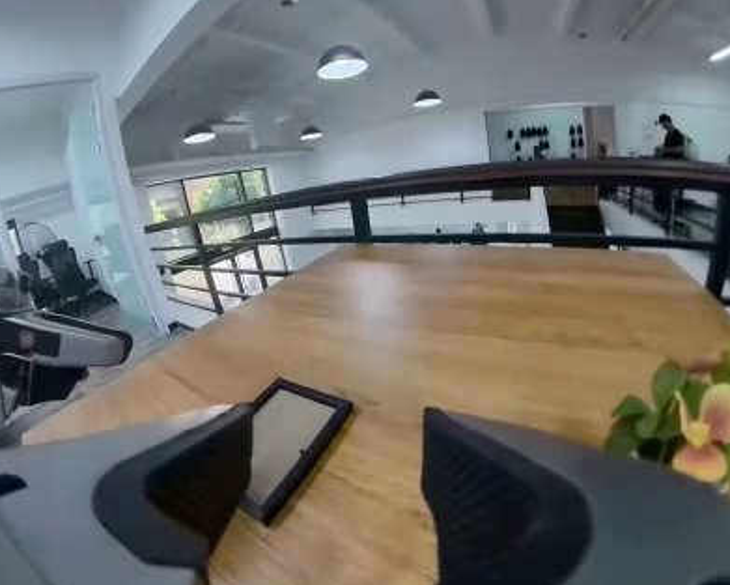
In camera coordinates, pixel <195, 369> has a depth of 0.4 metres.
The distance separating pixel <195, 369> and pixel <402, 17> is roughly 4.9 metres.
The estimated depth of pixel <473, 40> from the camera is 3.7 metres.
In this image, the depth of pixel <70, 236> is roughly 2.7 metres.
